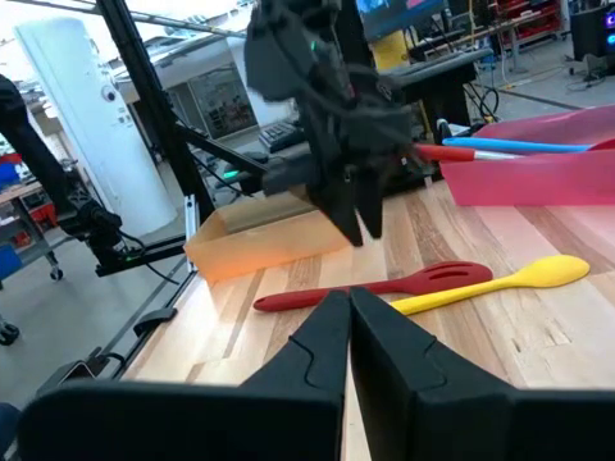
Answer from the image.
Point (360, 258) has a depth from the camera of 57 centimeters.
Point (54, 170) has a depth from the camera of 83 centimeters.
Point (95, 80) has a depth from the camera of 435 centimeters.
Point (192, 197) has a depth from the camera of 80 centimeters.
